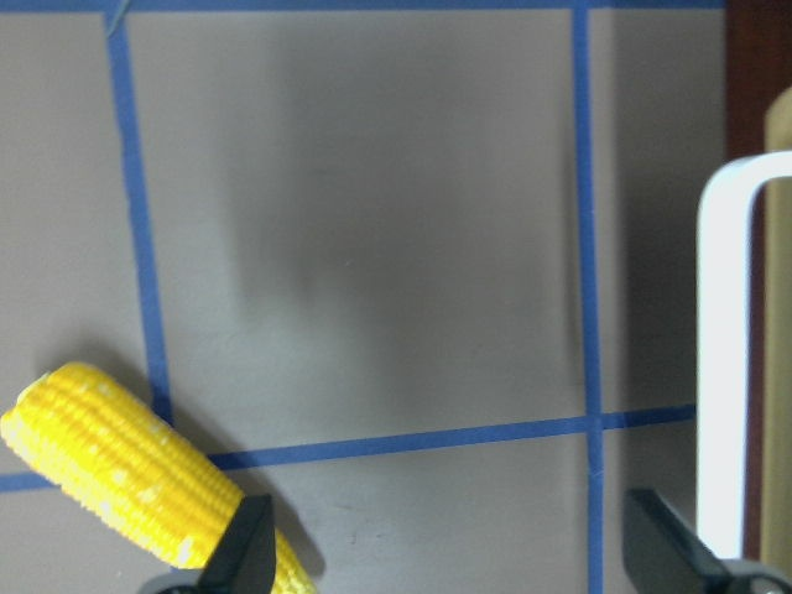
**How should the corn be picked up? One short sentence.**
Grip it gently across its narrow middle so it doesn't roll away.

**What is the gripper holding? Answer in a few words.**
Nothing, its fingers are open

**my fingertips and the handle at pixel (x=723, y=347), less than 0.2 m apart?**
yep

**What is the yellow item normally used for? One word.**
Eating

